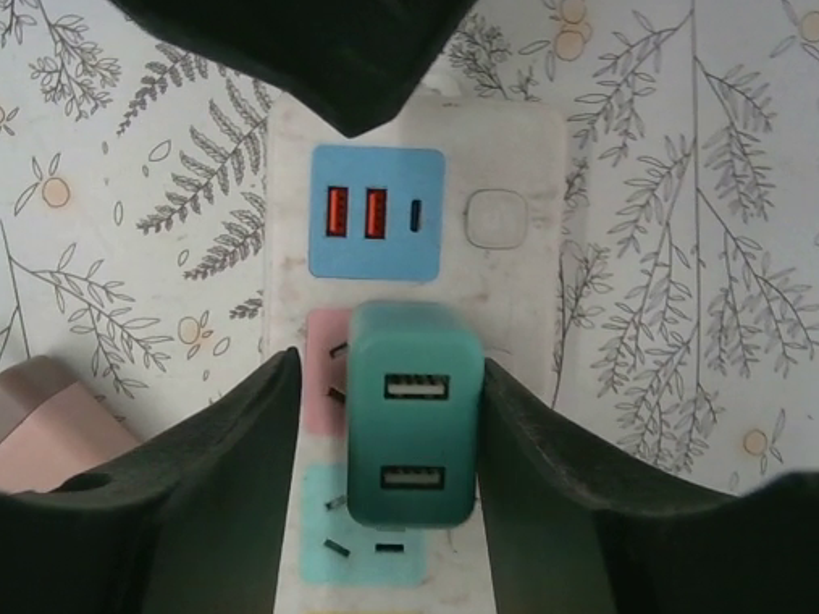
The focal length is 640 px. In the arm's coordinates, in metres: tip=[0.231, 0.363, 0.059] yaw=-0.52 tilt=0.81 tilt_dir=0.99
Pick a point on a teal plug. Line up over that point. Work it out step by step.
Teal plug: at (415, 420)
Where the gripper would land: (383, 370)
Offset right in the picture ≈ 0.005 m
Offset up in the picture ≈ -0.004 m
Picture right, in the arm's axes = (cos(yaw), sin(yaw)) = (cos(-0.52), sin(-0.52)) = (0.868, -0.497)
Picture up, in the arm's axes = (-sin(yaw), cos(yaw)) = (0.497, 0.868)
Move = offset right × picture right + offset up × picture up = 0.005 × (0.868, -0.497) + (-0.004) × (0.497, 0.868) = (0.002, -0.006) m
Target = tip + move = (0.231, 0.363) + (0.002, -0.006) = (0.233, 0.357) m
Length of the move = √(0.002² + (-0.006)²) = 0.006 m
Lined up already (within 0.02 m)? 0.006 < 0.02, so yes
